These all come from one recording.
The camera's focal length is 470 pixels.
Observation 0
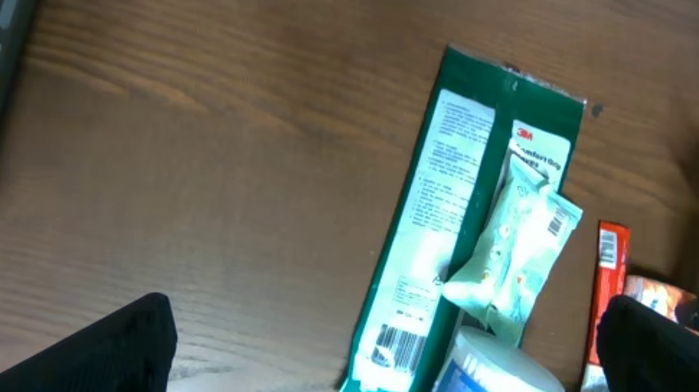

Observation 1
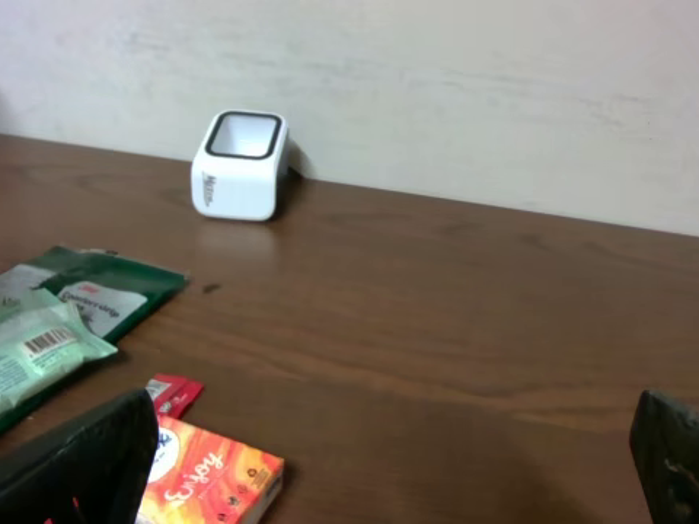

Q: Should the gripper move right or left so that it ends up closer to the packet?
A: left
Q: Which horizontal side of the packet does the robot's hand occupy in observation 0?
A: left
